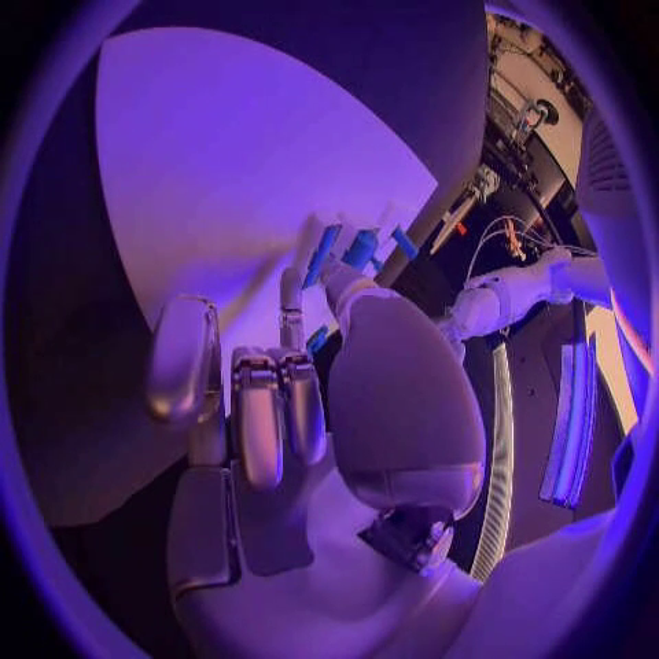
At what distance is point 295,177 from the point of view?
0.285 feet

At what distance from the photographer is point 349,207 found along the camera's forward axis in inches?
5.51

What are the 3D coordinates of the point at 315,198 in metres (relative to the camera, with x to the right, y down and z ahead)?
(-0.006, -0.068, 0.108)

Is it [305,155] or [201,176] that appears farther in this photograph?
[305,155]

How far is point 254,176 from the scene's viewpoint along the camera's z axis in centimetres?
7.1

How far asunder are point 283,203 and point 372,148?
74 millimetres

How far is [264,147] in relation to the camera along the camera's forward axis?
6.3 centimetres

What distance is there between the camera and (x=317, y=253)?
132 mm

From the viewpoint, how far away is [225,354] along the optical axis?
161 millimetres

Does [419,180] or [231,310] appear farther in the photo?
[419,180]

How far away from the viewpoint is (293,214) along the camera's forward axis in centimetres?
10.7

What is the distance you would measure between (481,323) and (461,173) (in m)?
0.30

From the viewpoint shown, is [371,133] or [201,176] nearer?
[201,176]

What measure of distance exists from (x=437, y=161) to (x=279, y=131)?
0.795 ft

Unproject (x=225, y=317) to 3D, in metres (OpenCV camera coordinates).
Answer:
(-0.074, -0.007, 0.128)

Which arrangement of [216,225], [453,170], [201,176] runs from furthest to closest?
[453,170]
[216,225]
[201,176]

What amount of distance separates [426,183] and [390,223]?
84 millimetres

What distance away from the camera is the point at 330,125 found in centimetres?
7.3

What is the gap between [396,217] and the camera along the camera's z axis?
223 mm

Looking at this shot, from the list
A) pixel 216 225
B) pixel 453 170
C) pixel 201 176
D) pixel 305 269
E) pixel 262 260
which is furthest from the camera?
pixel 453 170

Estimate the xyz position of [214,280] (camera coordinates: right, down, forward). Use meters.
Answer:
(-0.065, -0.023, 0.097)

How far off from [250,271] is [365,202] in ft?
0.37

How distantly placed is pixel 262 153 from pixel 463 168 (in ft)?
1.60
